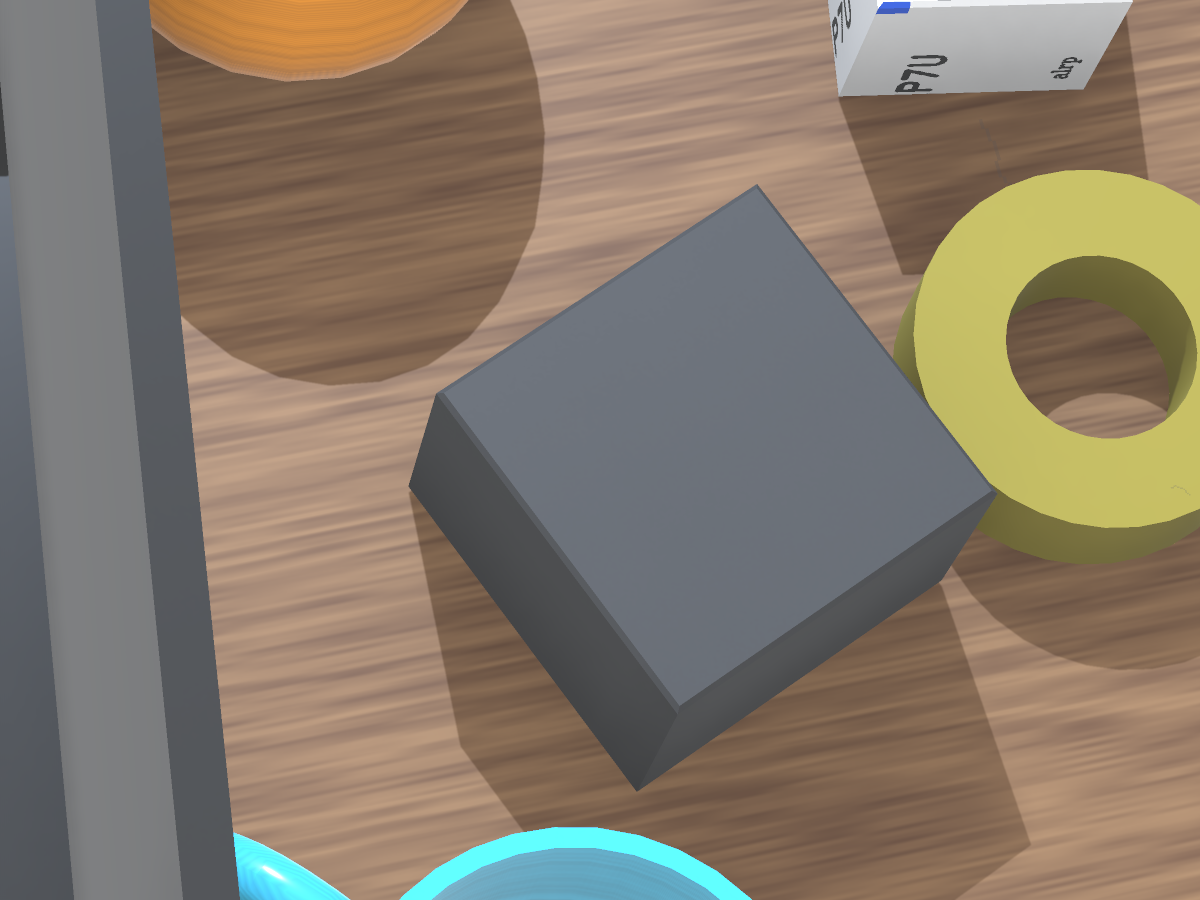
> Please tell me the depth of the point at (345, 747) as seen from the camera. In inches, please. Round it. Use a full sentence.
The camera is separated from the point at (345, 747) by 31 inches.
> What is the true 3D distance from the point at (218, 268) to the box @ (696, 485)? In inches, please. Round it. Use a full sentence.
The real-world distance between the point at (218, 268) and the box @ (696, 485) is approximately 4 inches.
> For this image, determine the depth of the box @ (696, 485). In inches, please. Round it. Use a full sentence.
The depth at the box @ (696, 485) is 30 inches.
